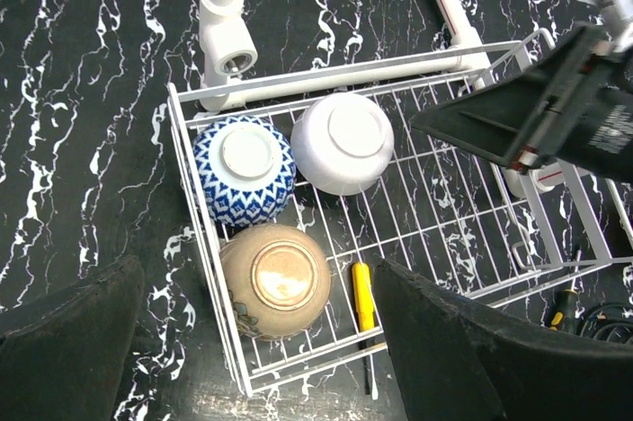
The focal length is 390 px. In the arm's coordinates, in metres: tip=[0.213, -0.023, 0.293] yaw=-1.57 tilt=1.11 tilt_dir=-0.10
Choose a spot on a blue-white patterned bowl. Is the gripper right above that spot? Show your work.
Blue-white patterned bowl: at (243, 150)
Spot straight below the gripper: (222, 285)
Error right in the picture ≈ 0.019 m
Error up in the picture ≈ 0.122 m
Picture right, in the arm's axes = (cos(yaw), sin(yaw)) = (cos(-1.57), sin(-1.57)) = (0.001, -1.000)
Picture up, in the arm's axes = (-sin(yaw), cos(yaw)) = (1.000, 0.001)
Move = error right × picture right + error up × picture up = 0.019 × (0.001, -1.000) + 0.122 × (1.000, 0.001) = (0.122, -0.019) m
New position = tip + move = (0.213, -0.023) + (0.122, -0.019) = (0.335, -0.042) m
Distance to move = √(0.122² + (-0.019)²) = 0.123 m
Lined up (within 0.02 m)? 0.123 ≥ 0.02, so no
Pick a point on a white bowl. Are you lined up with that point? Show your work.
White bowl: at (343, 136)
Spot straight below the gripper: (222, 285)
Error right in the picture ≈ 0.116 m
Error up in the picture ≈ 0.145 m
Picture right, in the arm's axes = (cos(yaw), sin(yaw)) = (cos(-1.57), sin(-1.57)) = (0.001, -1.000)
Picture up, in the arm's axes = (-sin(yaw), cos(yaw)) = (1.000, 0.001)
Move = error right × picture right + error up × picture up = 0.116 × (0.001, -1.000) + 0.145 × (1.000, 0.001) = (0.145, -0.116) m
New position = tip + move = (0.213, -0.023) + (0.145, -0.116) = (0.358, -0.139) m
Distance to move = √(0.145² + (-0.116)²) = 0.186 m
Lined up (within 0.02 m)? 0.186 ≥ 0.02, so no
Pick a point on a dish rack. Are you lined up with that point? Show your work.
Dish rack: at (436, 220)
Spot straight below the gripper: (222, 285)
Error right in the picture ≈ 0.279 m
Error up in the picture ≈ 0.091 m
Picture right, in the arm's axes = (cos(yaw), sin(yaw)) = (cos(-1.57), sin(-1.57)) = (0.001, -1.000)
Picture up, in the arm's axes = (-sin(yaw), cos(yaw)) = (1.000, 0.001)
Move = error right × picture right + error up × picture up = 0.279 × (0.001, -1.000) + 0.091 × (1.000, 0.001) = (0.091, -0.279) m
New position = tip + move = (0.213, -0.023) + (0.091, -0.279) = (0.304, -0.302) m
Distance to move = √(0.091² + (-0.279)²) = 0.293 m
Lined up (within 0.02 m)? 0.293 ≥ 0.02, so no
